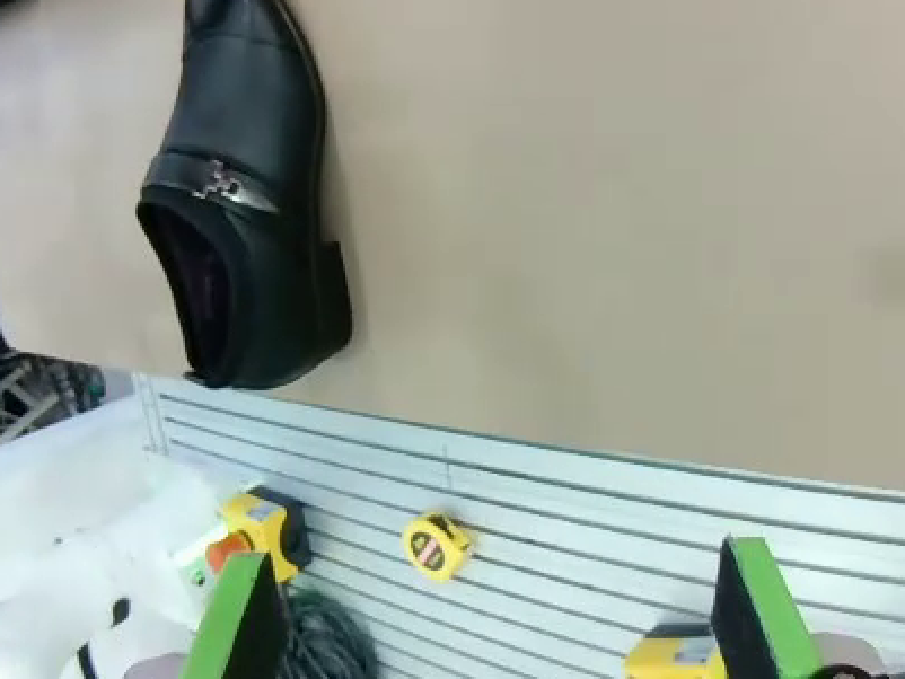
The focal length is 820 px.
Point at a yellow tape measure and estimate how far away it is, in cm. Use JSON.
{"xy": [436, 544], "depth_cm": 70.1}
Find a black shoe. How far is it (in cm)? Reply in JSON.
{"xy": [231, 188], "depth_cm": 43.1}
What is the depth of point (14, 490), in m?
1.742
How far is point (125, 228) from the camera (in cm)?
64.6
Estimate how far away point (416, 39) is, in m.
0.417
